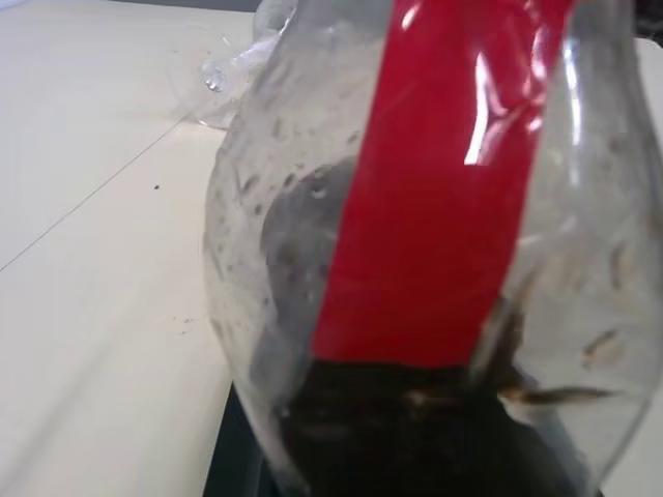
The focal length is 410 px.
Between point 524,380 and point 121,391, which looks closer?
point 524,380

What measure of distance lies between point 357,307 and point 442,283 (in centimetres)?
2.5

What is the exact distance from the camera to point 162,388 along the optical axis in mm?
141

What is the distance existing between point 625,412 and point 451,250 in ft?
0.201

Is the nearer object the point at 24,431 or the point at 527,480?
the point at 527,480

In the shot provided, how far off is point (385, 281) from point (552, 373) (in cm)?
5.1

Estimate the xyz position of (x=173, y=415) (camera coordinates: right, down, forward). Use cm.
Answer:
(-5.1, 5.4, 13.4)

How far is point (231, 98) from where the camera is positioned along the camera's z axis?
0.947ft

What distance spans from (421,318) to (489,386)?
20 millimetres

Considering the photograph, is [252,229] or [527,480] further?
[252,229]

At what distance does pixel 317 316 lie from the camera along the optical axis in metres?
0.098

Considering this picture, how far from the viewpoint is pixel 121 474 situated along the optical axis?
121mm

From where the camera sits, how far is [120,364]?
0.486 feet

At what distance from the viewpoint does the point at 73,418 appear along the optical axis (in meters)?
0.133

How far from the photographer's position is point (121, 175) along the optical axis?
0.244 m

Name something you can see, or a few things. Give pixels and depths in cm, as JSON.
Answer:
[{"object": "bottle", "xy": [435, 258], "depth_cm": 10.6}]

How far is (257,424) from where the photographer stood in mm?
79

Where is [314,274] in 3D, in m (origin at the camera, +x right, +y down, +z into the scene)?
(-0.004, 0.006, 0.112)
